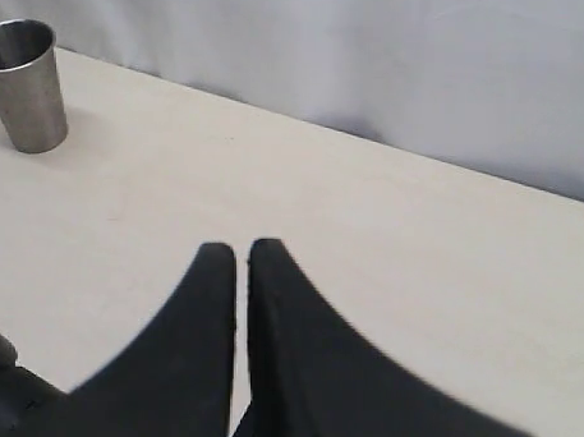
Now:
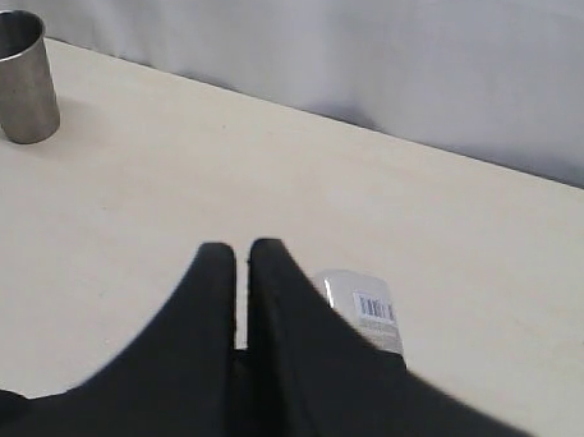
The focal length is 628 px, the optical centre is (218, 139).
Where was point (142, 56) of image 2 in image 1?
[151, 66]
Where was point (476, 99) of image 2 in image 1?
[483, 113]
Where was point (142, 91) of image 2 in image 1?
[150, 101]
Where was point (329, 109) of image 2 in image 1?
[335, 121]
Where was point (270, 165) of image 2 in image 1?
[276, 177]
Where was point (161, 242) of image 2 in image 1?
[167, 252]
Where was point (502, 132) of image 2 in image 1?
[510, 147]
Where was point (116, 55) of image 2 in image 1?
[125, 65]
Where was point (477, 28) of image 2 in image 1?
[485, 43]
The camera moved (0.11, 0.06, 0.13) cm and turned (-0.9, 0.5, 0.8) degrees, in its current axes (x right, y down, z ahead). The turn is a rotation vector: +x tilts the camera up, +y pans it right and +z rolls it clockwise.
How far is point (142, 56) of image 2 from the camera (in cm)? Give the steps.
Same point in image 1: (151, 66)
Lens distortion: small
Without the rotation = (151, 66) rotated by (0.9, -0.5, -0.8) degrees = (144, 57)
Disparity in x = 144 − 142 = 2 px, too small to triangulate
Depth by eye ≈ 78.7 cm
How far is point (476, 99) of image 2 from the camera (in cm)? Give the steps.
Same point in image 1: (483, 113)
Lens distortion: small
Without the rotation = (483, 113) rotated by (0.9, -0.5, -0.8) degrees = (476, 100)
Disparity in y = 100 − 99 = 1 px, too small to triangulate
Depth by eye ≈ 61.1 cm
